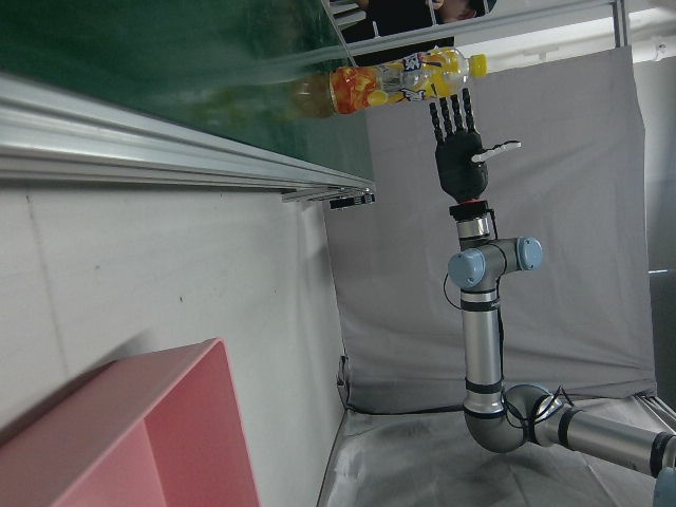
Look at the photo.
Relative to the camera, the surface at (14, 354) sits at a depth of 355 mm.
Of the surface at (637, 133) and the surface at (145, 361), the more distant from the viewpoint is the surface at (637, 133).
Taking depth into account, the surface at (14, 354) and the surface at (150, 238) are 218 mm apart.
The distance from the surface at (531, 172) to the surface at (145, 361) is 1272 mm.
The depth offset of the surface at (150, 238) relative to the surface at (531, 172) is -871 mm.
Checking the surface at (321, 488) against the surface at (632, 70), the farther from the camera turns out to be the surface at (632, 70).
